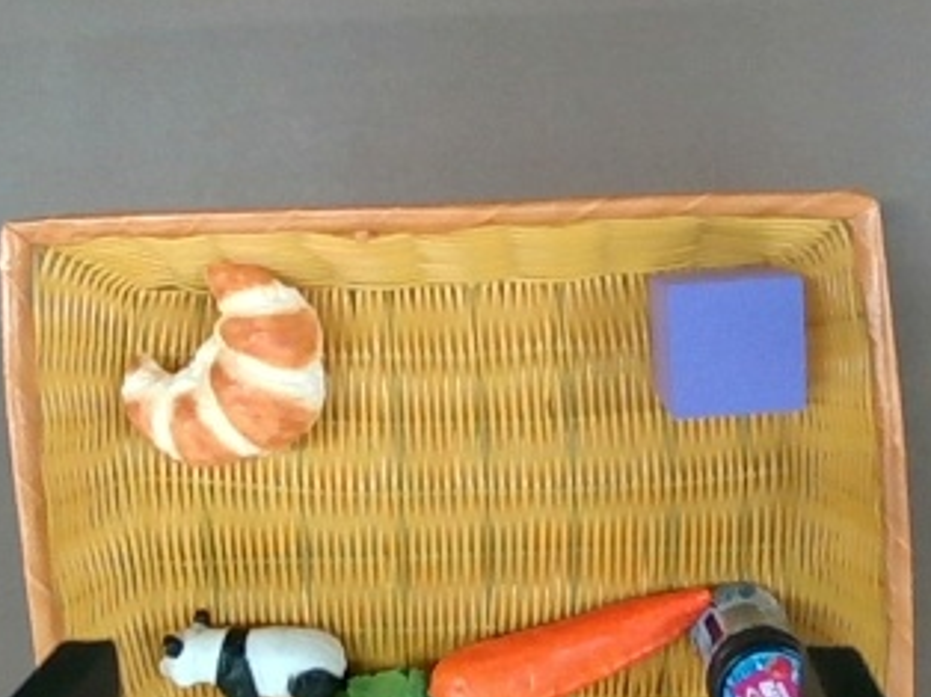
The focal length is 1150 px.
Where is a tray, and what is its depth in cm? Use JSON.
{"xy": [493, 476], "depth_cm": 57.5}
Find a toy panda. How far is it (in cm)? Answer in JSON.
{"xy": [256, 665], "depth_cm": 54.7}
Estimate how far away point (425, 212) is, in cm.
51.2
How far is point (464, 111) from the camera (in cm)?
57.2
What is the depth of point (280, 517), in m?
0.575
